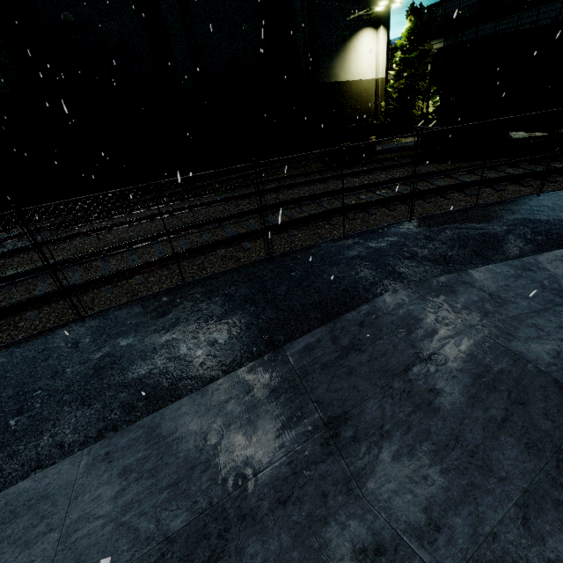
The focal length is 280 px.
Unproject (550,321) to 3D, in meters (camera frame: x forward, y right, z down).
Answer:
(3.51, 3.35, 0.50)

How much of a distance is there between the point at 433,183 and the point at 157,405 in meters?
10.7

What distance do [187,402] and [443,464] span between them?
255 centimetres

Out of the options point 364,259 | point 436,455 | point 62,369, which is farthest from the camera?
point 364,259

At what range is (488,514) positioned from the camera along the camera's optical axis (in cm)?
200

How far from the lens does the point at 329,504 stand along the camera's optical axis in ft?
7.13

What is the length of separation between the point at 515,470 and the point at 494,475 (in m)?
0.18

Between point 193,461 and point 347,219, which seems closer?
point 193,461

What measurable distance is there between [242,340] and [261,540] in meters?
2.50

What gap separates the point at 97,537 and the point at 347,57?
31.5 metres

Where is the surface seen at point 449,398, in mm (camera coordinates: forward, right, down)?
(2793, 1671, 1165)

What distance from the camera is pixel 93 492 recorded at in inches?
97.8

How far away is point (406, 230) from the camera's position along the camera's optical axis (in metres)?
7.05

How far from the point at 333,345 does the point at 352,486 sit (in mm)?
1625

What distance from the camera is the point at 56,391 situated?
3840mm

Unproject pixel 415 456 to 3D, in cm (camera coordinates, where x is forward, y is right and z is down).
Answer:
(239, 114, 148)

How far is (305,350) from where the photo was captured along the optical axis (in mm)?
3641

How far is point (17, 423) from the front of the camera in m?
3.47

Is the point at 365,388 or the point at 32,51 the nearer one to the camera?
the point at 365,388

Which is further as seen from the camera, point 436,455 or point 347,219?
point 347,219

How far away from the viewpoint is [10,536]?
2277 millimetres

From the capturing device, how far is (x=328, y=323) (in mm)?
4051

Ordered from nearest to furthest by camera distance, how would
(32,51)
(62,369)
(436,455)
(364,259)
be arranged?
(436,455) → (62,369) → (364,259) → (32,51)
